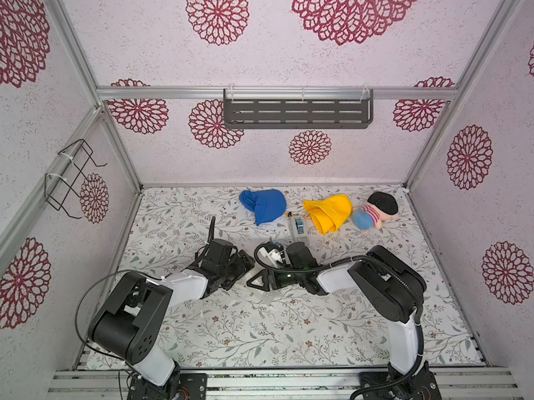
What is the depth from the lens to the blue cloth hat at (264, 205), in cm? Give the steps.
Actual span ≈ 13.2 cm
Edge pixels: (258, 190), (271, 220)
Apparent span = √((271 - 258)² + (220 - 190)²) = 33 px
Focal length ≈ 290 px
Distance = focal length · actual span / apparent span = 290 · 13.2 / 33 = 116.0 cm
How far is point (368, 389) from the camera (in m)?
0.751
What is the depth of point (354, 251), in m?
1.035
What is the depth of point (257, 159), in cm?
119.3
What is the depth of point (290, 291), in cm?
93.7
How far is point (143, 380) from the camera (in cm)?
64.4
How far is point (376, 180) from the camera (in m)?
1.278
